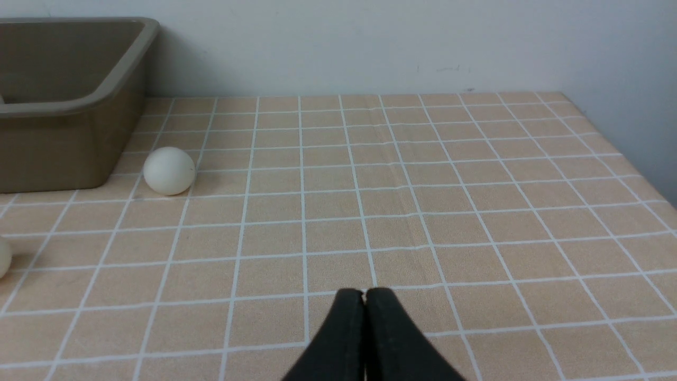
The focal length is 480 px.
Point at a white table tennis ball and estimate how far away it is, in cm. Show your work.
Location: (167, 165)
Opposite edges: (158, 192), (180, 149)
Size in the image = sqrt((180 - 158)^2 + (192 - 149)^2) = 48 px
Actual size ≈ 4.0 cm
Depth = focal length * actual size / size in the image = 480 * 4.0 / 48 = 40.0 cm
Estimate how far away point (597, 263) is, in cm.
34.7
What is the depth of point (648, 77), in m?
0.567
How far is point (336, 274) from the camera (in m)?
0.338
